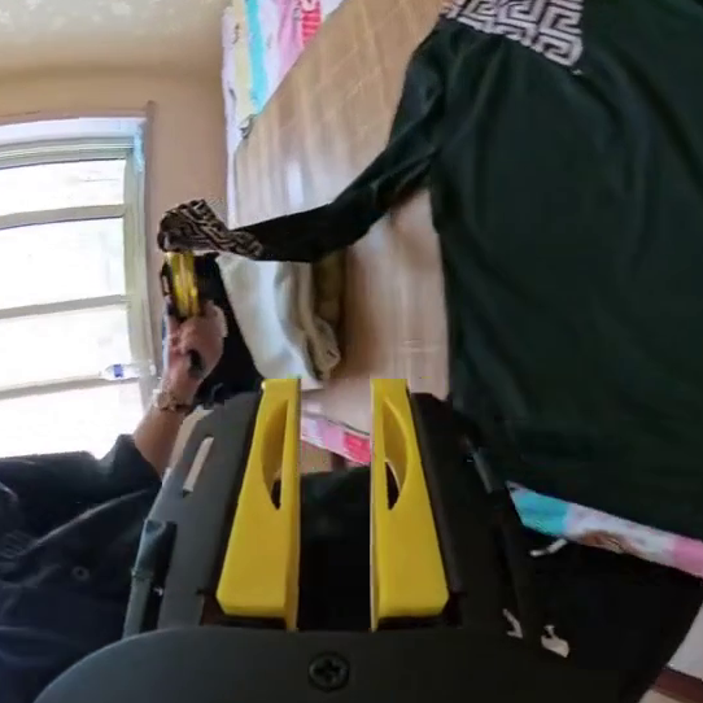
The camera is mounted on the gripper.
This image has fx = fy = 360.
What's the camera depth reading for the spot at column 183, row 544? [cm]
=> 6.3 centimetres.
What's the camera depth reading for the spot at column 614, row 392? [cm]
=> 26.3 centimetres.
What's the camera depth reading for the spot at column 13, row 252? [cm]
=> 129.9 centimetres.
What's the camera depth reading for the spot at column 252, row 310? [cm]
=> 69.9 centimetres.
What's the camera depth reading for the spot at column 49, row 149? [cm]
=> 134.8 centimetres.
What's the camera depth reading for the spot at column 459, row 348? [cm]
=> 40.8 centimetres.
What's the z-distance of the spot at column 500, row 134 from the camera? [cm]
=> 34.3 centimetres.
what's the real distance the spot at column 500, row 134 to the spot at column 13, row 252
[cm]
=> 208.4 centimetres.
